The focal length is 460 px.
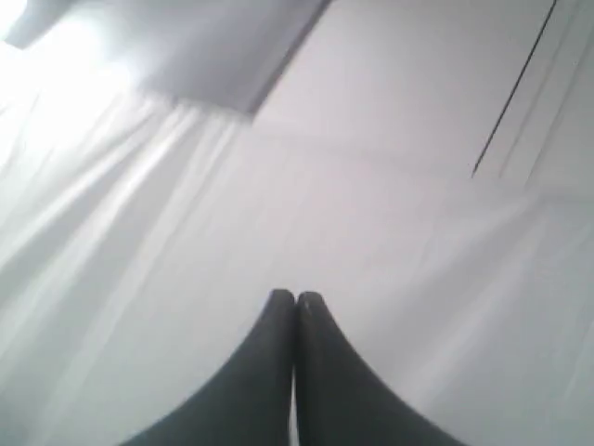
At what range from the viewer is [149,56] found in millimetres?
1029

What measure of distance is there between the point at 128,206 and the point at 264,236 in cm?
31.2

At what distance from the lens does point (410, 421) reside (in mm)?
65

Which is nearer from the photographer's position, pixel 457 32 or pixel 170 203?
pixel 457 32

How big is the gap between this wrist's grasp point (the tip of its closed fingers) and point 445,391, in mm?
617

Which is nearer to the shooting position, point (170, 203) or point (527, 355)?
point (527, 355)

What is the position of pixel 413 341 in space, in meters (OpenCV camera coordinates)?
(0.177, 0.206, 0.690)

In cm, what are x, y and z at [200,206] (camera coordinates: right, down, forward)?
(-18.5, 0.5, 89.1)

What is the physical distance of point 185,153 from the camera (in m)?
0.939

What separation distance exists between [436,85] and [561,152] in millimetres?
223

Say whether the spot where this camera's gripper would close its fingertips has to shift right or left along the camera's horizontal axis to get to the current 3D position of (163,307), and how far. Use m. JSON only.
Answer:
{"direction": "left", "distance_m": 0.246}

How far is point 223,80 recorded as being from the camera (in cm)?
94.6

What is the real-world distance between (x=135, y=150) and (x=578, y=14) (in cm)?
85.4

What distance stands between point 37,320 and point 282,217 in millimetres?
552

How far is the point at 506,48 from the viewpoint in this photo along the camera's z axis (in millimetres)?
761

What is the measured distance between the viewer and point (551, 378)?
62.0cm

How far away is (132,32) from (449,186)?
79.1cm

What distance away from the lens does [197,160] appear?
0.926 meters

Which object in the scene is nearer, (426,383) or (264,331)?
(264,331)

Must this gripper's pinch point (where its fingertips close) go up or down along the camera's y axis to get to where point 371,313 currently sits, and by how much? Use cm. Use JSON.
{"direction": "down", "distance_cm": 14.0}

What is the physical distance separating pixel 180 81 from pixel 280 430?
997 mm

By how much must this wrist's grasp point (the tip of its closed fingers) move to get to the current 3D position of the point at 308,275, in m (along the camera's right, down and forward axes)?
(0.022, 0.089, 0.655)

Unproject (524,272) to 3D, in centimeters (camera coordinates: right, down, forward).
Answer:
(33.8, 10.1, 68.0)

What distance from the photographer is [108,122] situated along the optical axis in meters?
1.019

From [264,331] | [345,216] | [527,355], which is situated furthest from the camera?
[345,216]

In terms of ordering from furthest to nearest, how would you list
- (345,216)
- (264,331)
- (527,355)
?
(345,216)
(527,355)
(264,331)

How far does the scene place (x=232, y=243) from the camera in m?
0.845
